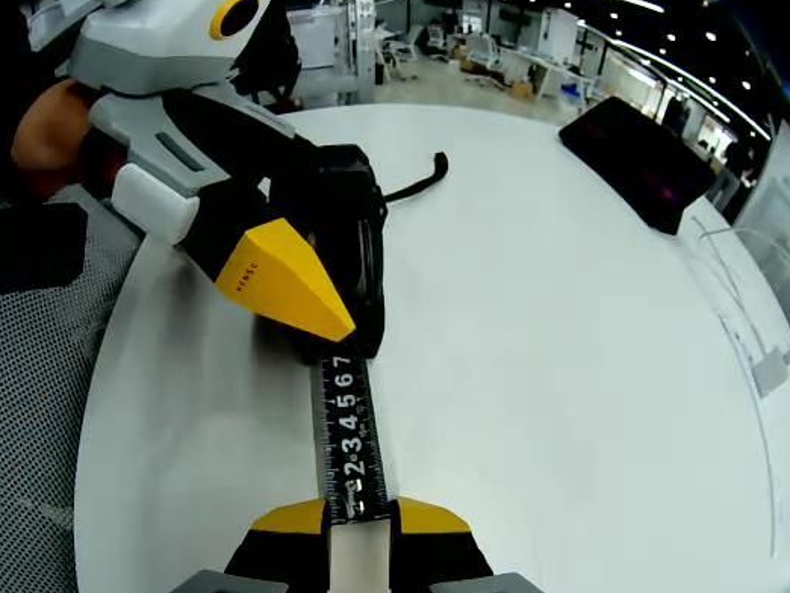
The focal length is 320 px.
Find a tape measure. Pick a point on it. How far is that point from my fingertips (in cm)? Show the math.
Where the fingertips would meet: pixel (371, 486), depth: about 12.5 cm
Tape measure: pixel (354, 492), depth: about 10.7 cm
Ahead = object depth - fingertip depth = 10.7 - 12.5 = -1.8 cm
Right of the fingertips: about -0.7 cm
Down from the fingertips: about -0.6 cm
Total distance = sqrt(ahead^2 + right^2 + down^2) = sqrt((-1.8)^2 + (-0.7)^2 + (-0.6)^2) = 2.0 cm
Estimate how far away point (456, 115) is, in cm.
37.3
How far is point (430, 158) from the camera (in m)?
0.287
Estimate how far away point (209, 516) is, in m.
0.121
